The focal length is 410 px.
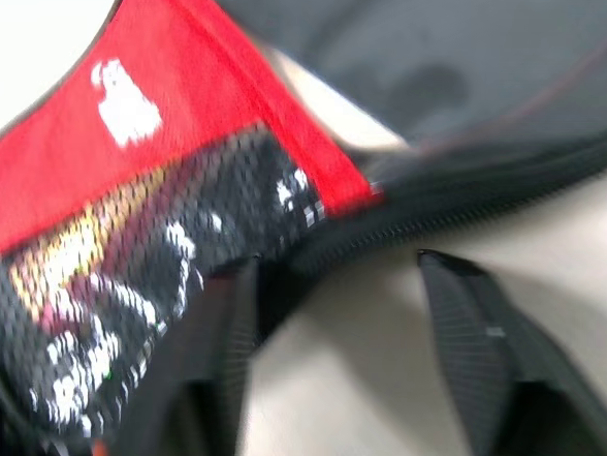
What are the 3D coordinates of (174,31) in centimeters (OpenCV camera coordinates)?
(-4.3, -6.6, 13.5)

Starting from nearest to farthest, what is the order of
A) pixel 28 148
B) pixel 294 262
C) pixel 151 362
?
pixel 151 362
pixel 294 262
pixel 28 148

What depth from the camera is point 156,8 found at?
0.140 metres

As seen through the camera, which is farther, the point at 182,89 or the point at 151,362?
the point at 182,89

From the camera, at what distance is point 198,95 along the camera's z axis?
127 millimetres

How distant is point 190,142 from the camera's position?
0.406 ft

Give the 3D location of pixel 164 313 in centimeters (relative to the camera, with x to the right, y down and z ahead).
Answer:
(-4.0, 2.4, 11.5)

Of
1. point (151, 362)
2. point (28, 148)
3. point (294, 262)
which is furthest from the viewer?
point (28, 148)

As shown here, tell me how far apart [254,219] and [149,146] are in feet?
0.154

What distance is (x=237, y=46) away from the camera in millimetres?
125

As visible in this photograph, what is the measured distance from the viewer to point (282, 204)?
0.353ft

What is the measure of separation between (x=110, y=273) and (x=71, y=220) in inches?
0.97

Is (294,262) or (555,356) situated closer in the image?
(555,356)

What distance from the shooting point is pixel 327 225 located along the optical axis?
102 mm

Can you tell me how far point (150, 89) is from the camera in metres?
0.134

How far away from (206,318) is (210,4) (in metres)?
0.110

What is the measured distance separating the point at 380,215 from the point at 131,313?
77 mm

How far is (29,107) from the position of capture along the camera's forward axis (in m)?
0.171

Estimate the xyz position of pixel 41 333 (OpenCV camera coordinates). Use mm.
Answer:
(-83, 33, 126)

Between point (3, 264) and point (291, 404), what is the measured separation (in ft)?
0.350

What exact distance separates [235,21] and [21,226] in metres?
0.101

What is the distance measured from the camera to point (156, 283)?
11.7cm

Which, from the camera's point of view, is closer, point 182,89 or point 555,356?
point 555,356
